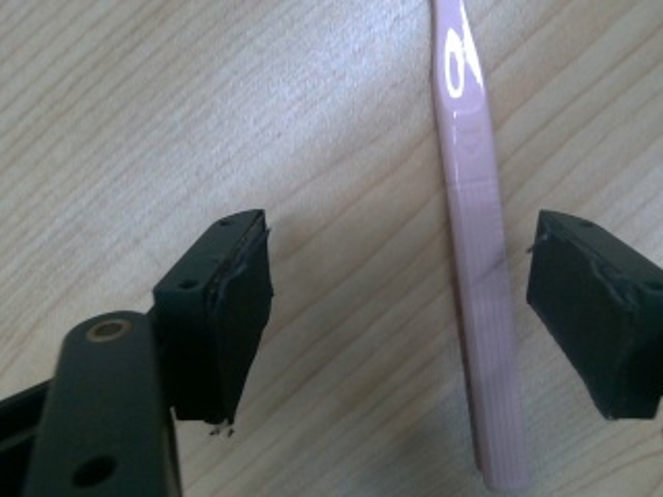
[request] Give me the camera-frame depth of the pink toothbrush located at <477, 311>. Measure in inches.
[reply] 4.5 in
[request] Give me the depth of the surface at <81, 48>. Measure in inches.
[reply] 4.5 in
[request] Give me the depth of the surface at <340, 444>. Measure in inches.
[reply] 5.0 in
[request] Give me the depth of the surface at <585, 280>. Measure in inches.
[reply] 3.0 in
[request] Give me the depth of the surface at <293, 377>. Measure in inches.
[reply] 4.9 in
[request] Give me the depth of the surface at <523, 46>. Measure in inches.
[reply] 4.2 in
